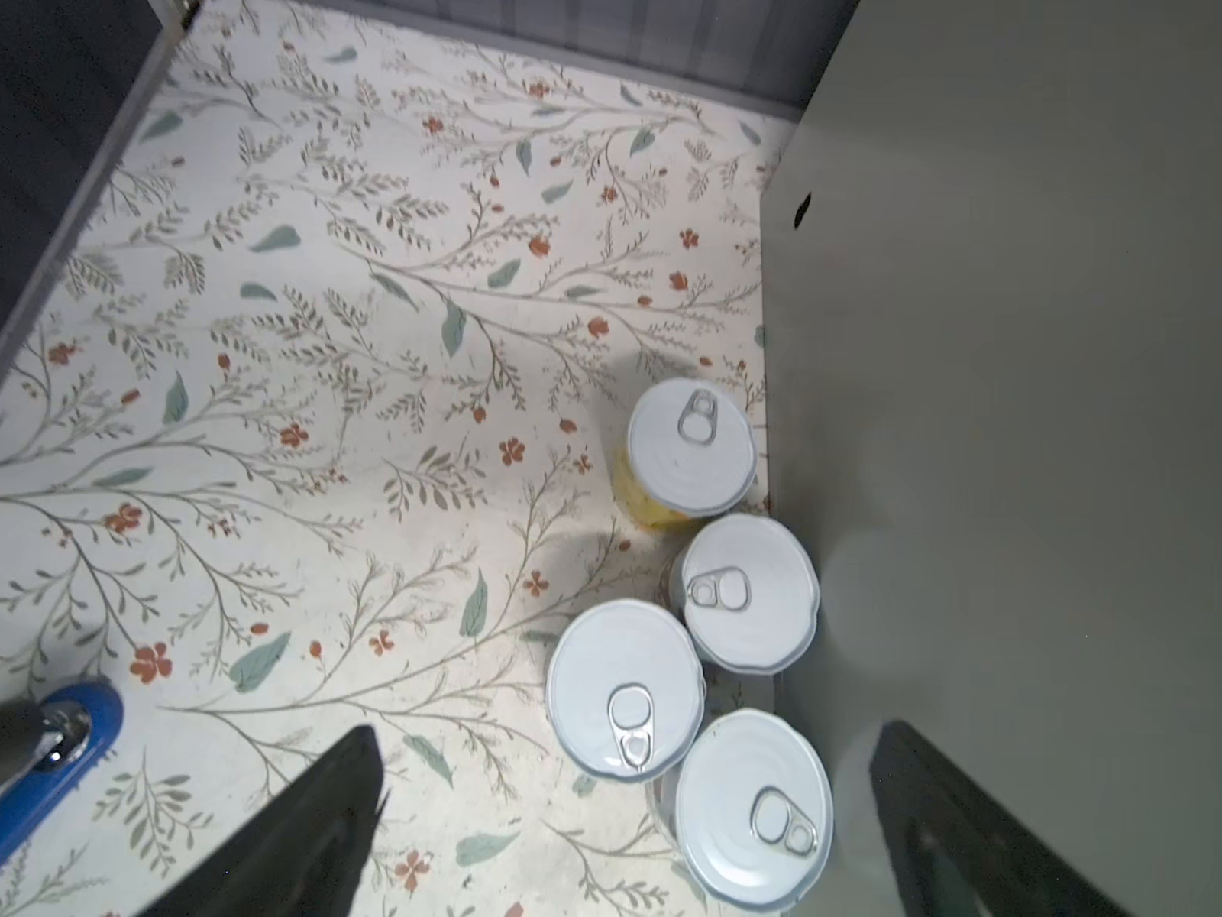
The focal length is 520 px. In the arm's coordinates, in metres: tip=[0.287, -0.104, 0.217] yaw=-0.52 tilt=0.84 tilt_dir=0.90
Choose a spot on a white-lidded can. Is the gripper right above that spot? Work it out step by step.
White-lidded can: at (624, 676)
Going straight down, the gripper lands at: (568, 706)
Error right in the picture ≈ 0.026 m
Error up in the picture ≈ 0.011 m
Picture right, in the arm's axes = (cos(yaw), sin(yaw)) = (cos(-0.52), sin(-0.52)) = (0.868, -0.497)
Picture up, in the arm's axes = (-sin(yaw), cos(yaw)) = (0.497, 0.868)
Move = error right * picture right + error up * picture up = 0.026 * (0.868, -0.497) + 0.011 * (0.497, 0.868) = (0.028, -0.003) m
Target = tip + move = (0.287, -0.104) + (0.028, -0.003) = (0.315, -0.107) m
Distance to move = sqrt(0.028^2 + (-0.003)^2) = 0.028 m
Lined up (within 0.02 m)? 0.028 >= 0.02, so no
